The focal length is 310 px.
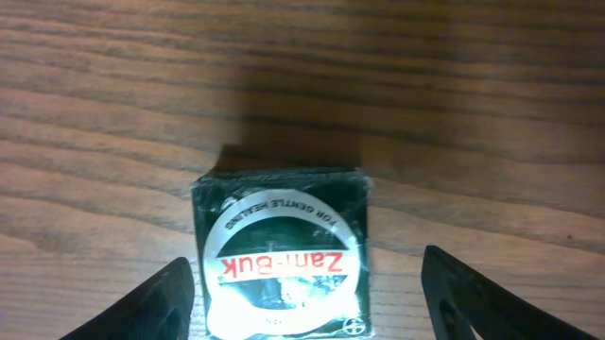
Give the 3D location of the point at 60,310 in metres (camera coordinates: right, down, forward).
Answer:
(-0.112, 0.066, 0.141)

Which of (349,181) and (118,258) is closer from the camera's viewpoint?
(349,181)

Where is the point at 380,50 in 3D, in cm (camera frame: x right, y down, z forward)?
(3.2, -4.7, 12.2)

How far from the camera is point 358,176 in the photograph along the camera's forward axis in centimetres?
10.8

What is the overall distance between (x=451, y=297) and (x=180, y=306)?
0.07m

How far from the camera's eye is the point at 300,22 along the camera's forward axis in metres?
0.12

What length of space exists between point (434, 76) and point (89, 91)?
5.61 inches

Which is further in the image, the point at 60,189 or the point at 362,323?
the point at 60,189

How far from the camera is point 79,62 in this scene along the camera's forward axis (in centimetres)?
12.6

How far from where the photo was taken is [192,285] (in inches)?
3.86

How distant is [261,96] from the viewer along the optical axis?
4.95 inches

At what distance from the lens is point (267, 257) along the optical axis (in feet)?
0.35

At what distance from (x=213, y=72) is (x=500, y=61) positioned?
11.5 cm

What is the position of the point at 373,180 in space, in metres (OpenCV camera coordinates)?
(0.031, 0.005, 0.129)

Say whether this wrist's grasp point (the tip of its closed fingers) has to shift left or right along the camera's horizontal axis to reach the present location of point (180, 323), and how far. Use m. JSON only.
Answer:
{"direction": "left", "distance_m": 0.034}

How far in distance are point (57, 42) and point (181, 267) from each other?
0.362ft

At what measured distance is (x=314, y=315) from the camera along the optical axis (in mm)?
109

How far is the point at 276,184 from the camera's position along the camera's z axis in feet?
0.35

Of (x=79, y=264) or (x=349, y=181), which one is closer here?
(x=349, y=181)

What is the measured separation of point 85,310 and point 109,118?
0.295ft

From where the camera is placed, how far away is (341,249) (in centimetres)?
10.7

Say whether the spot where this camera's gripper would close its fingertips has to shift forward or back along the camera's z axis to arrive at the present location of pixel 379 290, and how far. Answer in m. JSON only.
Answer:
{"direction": "forward", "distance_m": 0.041}

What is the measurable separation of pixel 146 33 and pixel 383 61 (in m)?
0.10

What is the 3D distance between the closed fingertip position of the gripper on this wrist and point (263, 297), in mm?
22

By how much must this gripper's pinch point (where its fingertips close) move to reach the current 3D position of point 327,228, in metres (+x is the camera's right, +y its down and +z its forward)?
(0.010, -0.014, 0.012)
